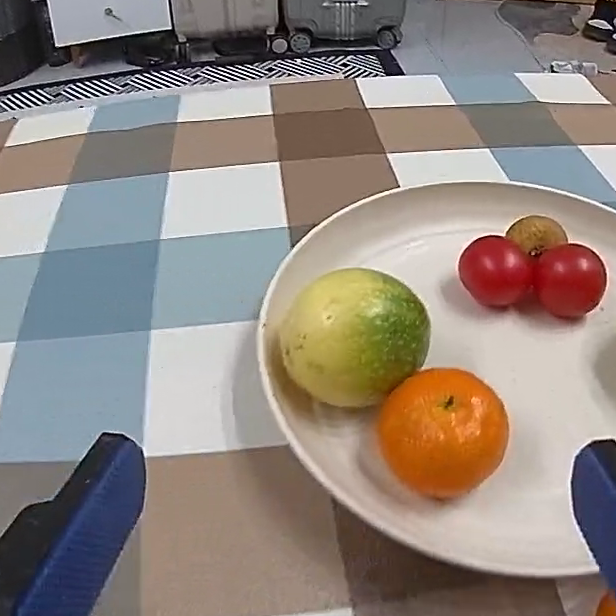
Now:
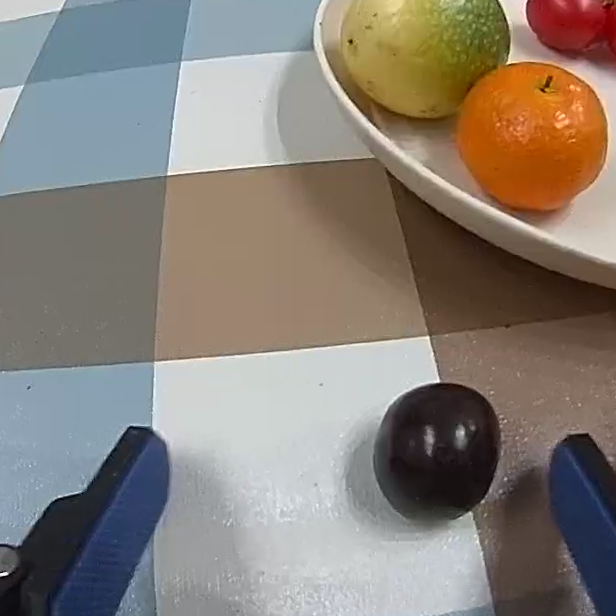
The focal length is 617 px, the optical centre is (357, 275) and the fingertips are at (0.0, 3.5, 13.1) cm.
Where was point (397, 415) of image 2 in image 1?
out of view
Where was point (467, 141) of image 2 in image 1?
[385, 443]
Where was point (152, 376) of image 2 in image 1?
out of view
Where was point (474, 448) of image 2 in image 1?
out of view
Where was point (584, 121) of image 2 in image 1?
[482, 429]
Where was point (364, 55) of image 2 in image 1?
[298, 368]
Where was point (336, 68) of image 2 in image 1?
[275, 371]
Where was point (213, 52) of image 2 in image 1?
[179, 319]
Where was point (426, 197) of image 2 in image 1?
[345, 502]
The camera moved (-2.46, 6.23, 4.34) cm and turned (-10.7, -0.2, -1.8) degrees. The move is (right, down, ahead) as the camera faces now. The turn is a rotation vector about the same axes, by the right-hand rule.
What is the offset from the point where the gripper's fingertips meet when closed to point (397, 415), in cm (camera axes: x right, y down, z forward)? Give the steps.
In image 1: out of view, so can't triangulate
Estimated depth ~ 13.2 cm
Right of the camera = (x - centre x) * depth / focal length = (397 - 357) * 13.2 / 617 = 0.9 cm
Down from the camera = (y - centre y) * depth / focal length = (415 - 275) * 13.2 / 617 = 3.0 cm
Offset = (right, down, depth) - fingertips = (0.9, 3.0, 13.2) - (0.0, 3.5, 13.1) = (0.9, -0.5, 0.1) cm
Would closing now pinch that exact spot? yes
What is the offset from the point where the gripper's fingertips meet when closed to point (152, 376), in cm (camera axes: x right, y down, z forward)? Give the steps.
In image 1: out of view, so can't triangulate
Estimated depth ~ 15.9 cm
Right of the camera ~ -5.6 cm
Down from the camera ~ 2.7 cm
Offset = (right, down, depth) - fingertips = (-5.6, 2.7, 15.9) - (0.0, 3.5, 13.1) = (-5.6, -0.8, 2.8) cm
Would closing now pinch that exact spot? no
